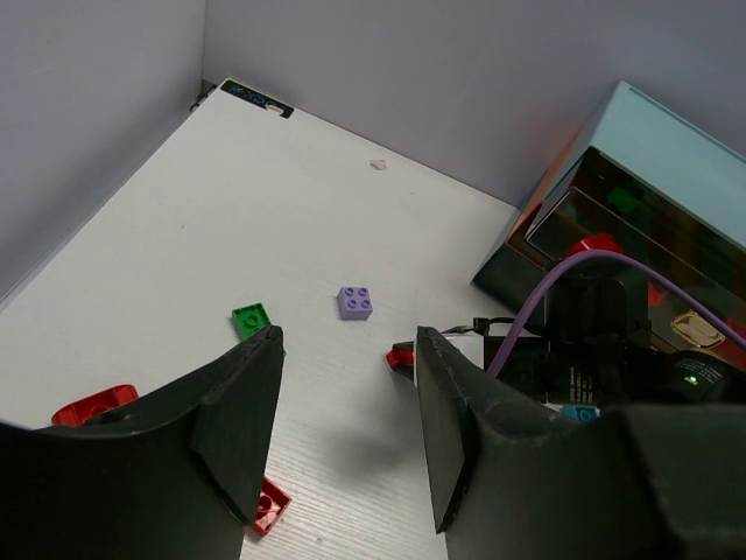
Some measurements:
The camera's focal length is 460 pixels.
Input: Is the lavender cube at [356, 308] to the left or right of the red lego at [114, 396] in the image?
Output: Right
Input: Getting the red lego at [114, 396] to the green brick at [250, 320] means moving it which way on screen, right or left?
Output: Right
Input: Up or down in the image: which way must the lavender cube at [356, 308] move to reach the red lego at [114, 396]?
Output: Down
Input: Does pushing the gripper 40 mm ahead make its fingertips overshoot the red lego at [114, 396]? (yes/no)
Output: No
